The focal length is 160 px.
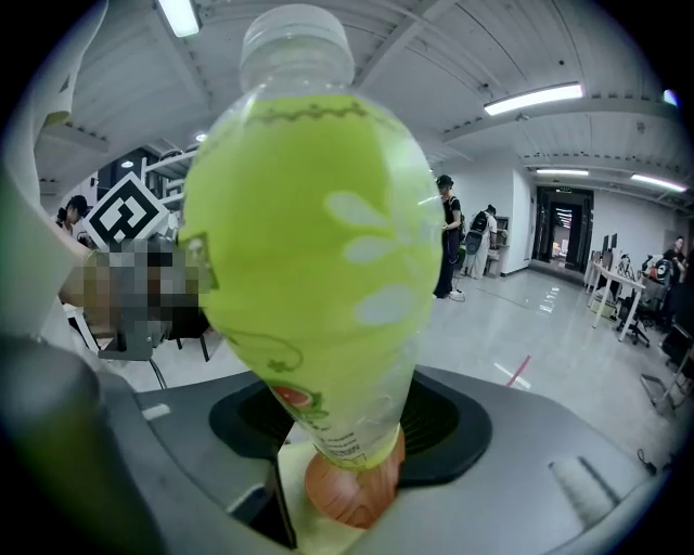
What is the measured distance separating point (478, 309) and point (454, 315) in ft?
1.385

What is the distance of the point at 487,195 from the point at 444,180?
2312 mm

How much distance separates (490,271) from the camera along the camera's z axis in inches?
110.37

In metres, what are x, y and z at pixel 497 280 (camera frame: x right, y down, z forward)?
(2.946, -0.052, 2.575)

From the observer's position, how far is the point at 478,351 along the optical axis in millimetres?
1059

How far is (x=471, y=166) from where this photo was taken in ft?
9.275

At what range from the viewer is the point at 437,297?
2.087 m

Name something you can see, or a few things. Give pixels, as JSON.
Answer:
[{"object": "bottle", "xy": [316, 260]}, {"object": "brown bowl", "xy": [350, 493]}]

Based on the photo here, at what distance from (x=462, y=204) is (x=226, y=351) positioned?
16.710 feet

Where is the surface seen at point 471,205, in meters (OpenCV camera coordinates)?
(2.911, -1.830, 3.122)

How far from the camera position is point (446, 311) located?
170.8 cm

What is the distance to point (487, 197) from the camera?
2.720 m

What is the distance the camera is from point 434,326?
1.466 metres

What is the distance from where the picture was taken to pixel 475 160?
268.3 cm
